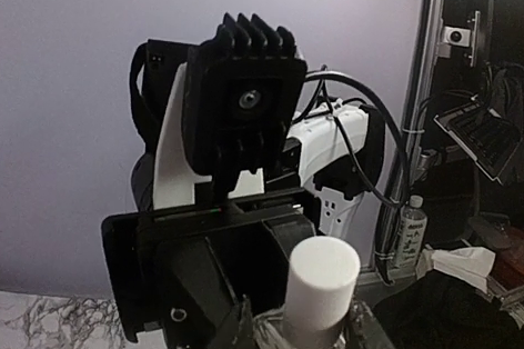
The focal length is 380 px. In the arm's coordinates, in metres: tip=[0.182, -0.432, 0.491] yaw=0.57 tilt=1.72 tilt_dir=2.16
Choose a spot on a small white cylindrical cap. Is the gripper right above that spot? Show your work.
Small white cylindrical cap: at (325, 266)
Going straight down, the gripper lands at: (298, 319)
Offset right in the image ~ 0.003 m
Offset up in the image ~ -0.008 m (as if seen from straight overhead; perspective puts the point's pixel above the landing spot)
Image right, in the arm's axes = (cos(yaw), sin(yaw)) = (cos(0.57), sin(0.57)) = (0.842, 0.540)
Image up, in the arm's axes = (-sin(yaw), cos(yaw)) = (-0.540, 0.842)
Move = offset right * image right + offset up * image up = 0.003 * (0.842, 0.540) + (-0.008) * (-0.540, 0.842) = (0.007, -0.005) m
Goal = tip + move = (0.182, -0.432) + (0.007, -0.005) = (0.189, -0.437) m
Distance to move = sqrt(0.007**2 + (-0.005)**2) = 0.009 m
Lined up (within 0.02 m)? 0.009 < 0.02, so yes
